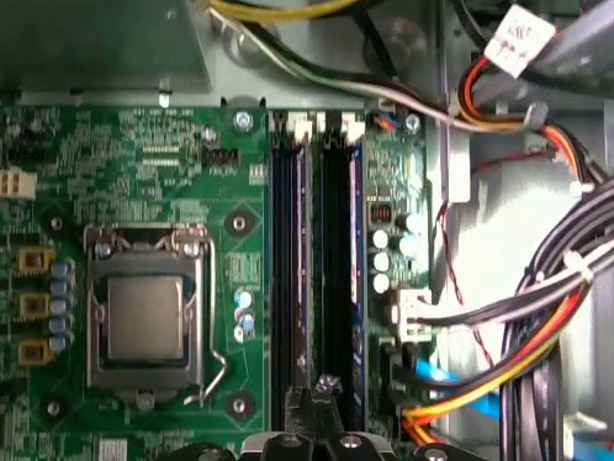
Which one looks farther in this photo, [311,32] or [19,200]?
[311,32]

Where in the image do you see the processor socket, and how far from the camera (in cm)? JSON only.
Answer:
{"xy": [148, 314], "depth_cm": 19.3}

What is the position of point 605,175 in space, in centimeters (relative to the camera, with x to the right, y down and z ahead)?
(10.9, -2.0, 18.3)

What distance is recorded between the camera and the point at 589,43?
0.130 m

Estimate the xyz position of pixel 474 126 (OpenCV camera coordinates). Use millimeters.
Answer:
(68, -43, 202)

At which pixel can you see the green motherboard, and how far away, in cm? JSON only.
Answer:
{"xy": [37, 187], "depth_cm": 19.5}

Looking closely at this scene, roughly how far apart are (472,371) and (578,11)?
16.9 centimetres

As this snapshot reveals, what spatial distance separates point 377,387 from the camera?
0.655 ft

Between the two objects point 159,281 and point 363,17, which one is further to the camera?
point 363,17

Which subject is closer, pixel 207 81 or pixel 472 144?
pixel 207 81

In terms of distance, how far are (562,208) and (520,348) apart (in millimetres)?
102

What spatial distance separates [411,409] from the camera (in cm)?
18.1

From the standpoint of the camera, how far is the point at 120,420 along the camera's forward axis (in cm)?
19.6

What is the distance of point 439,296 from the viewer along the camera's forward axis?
22.3 cm

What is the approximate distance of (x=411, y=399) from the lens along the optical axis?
0.606 feet

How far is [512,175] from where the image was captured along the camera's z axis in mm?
234

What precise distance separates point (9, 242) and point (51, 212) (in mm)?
21

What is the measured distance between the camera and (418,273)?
207 mm

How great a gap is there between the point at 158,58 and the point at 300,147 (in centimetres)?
6.4
